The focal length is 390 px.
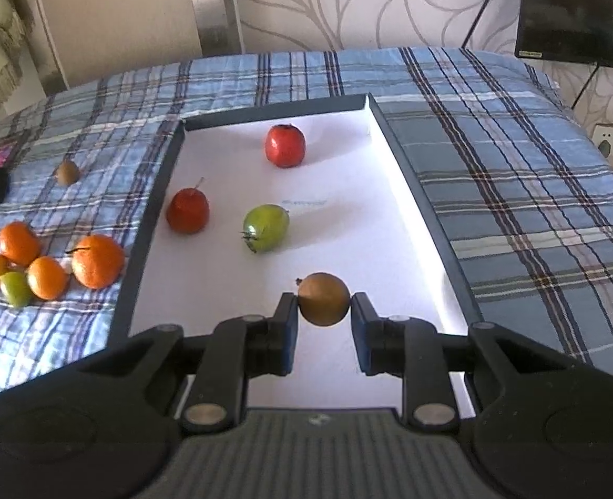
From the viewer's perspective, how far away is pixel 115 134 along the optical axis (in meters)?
0.40

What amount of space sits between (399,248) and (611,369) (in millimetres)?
157

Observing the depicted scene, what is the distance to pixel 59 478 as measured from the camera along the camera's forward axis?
0.130 ft

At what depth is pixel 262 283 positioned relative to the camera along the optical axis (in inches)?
9.37

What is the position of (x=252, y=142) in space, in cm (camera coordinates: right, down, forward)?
(-4.8, -9.4, 33.6)

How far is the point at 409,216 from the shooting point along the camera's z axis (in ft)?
0.82

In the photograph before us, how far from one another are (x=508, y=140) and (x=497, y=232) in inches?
5.10

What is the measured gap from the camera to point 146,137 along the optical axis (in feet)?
1.26

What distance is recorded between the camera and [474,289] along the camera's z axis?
0.711ft

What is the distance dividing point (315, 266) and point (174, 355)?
0.546 feet

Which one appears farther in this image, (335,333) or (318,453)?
(335,333)

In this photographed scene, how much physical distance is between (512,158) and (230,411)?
327 mm

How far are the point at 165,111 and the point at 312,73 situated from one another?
0.601 ft

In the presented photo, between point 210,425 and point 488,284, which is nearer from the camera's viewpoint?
point 210,425

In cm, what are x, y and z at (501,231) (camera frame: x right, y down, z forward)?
(13.5, -1.0, 24.9)

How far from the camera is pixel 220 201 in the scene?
0.970 ft

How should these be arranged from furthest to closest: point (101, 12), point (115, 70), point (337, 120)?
point (115, 70)
point (101, 12)
point (337, 120)

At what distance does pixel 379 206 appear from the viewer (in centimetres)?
27.5

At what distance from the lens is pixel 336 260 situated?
0.804ft

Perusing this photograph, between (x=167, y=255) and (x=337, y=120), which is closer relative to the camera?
(x=167, y=255)

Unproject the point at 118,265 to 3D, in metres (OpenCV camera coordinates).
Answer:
(-0.132, 0.014, 0.253)

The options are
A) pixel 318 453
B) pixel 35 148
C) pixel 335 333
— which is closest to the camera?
pixel 318 453

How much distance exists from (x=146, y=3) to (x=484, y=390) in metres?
0.64
